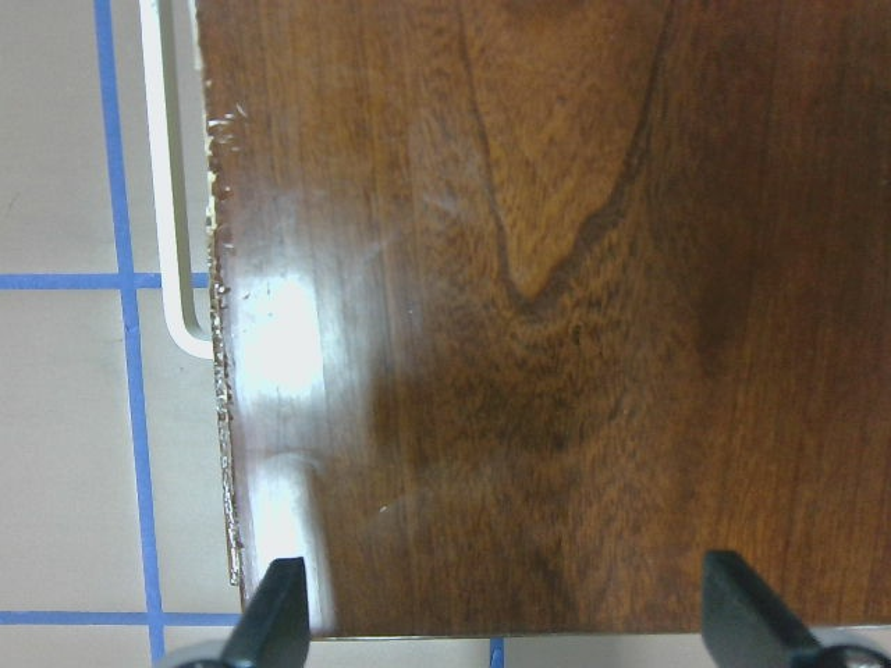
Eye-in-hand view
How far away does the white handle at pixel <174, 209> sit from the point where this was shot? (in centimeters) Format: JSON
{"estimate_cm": 26.2}
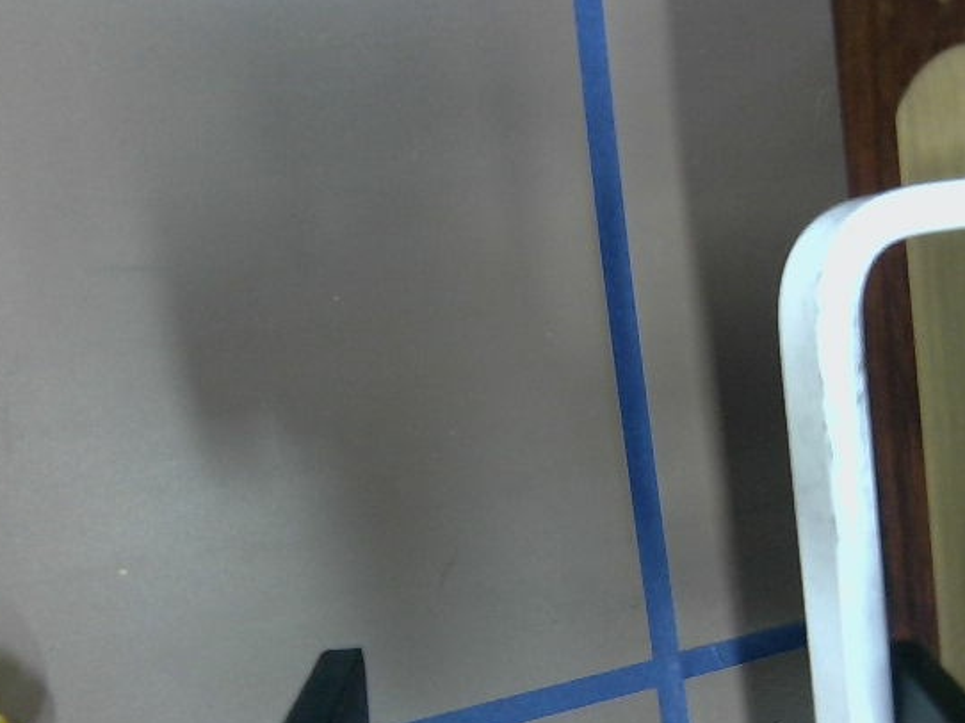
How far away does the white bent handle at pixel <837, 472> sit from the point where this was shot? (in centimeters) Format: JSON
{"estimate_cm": 12.5}
